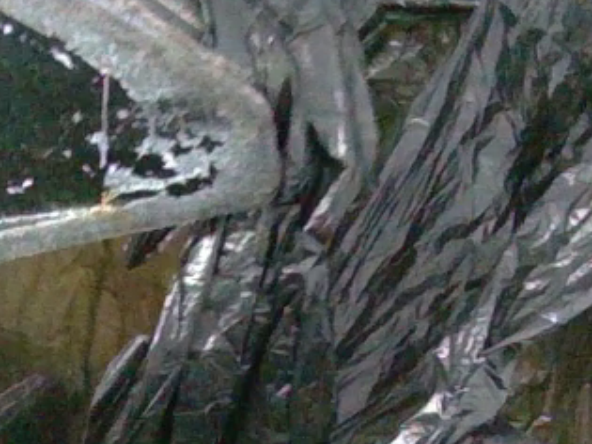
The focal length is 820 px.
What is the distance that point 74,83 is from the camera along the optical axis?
0.077 meters

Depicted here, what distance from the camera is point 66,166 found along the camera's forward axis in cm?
8.2

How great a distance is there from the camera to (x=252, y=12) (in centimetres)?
9.3

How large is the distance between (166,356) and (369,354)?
28mm

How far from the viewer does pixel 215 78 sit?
80mm

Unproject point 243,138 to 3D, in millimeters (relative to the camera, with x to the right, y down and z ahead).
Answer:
(-5, -8, 84)

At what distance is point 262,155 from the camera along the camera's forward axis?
0.086 m

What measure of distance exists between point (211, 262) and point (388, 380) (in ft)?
0.102

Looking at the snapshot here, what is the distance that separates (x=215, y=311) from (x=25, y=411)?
42 millimetres

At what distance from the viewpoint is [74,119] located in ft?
0.261

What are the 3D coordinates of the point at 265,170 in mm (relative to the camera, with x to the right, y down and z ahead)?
(-3, -5, 87)

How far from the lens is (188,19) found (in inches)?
3.21

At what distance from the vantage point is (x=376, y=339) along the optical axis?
0.367 ft

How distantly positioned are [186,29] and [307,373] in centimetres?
4.8

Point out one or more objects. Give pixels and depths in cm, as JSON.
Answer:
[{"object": "bag", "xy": [363, 317], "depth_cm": 11.2}]
